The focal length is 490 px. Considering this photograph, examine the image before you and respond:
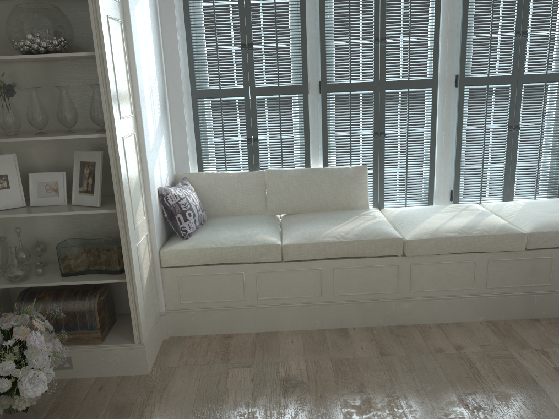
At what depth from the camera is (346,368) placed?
2.81 metres

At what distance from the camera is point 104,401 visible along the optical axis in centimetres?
262

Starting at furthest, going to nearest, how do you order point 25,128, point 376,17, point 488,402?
point 376,17, point 25,128, point 488,402

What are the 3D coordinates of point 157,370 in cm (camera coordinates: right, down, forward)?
(-72, 95, 288)

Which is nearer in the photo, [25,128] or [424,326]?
[25,128]

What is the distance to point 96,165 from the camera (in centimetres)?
271

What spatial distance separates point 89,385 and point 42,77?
1769 millimetres

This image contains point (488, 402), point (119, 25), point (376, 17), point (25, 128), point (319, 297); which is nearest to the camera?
point (488, 402)

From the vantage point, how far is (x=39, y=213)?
2.65 metres

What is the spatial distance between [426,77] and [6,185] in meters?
2.87

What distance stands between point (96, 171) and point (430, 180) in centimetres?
244

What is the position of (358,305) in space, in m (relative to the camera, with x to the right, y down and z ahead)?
(0.52, 0.63, 3.23)

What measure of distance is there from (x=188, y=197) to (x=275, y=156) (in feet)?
2.55

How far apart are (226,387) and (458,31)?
2.92 meters

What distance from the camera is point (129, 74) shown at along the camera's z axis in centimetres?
278

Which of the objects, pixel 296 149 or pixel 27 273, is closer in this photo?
pixel 27 273

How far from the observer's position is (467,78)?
11.8 ft

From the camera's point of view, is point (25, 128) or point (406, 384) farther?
point (25, 128)

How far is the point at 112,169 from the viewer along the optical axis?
2.54m

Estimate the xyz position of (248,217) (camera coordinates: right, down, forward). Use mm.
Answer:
(-227, 57, 3599)

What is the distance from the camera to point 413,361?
2848 millimetres

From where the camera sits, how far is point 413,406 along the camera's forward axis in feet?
8.10

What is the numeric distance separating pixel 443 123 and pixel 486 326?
5.00 feet
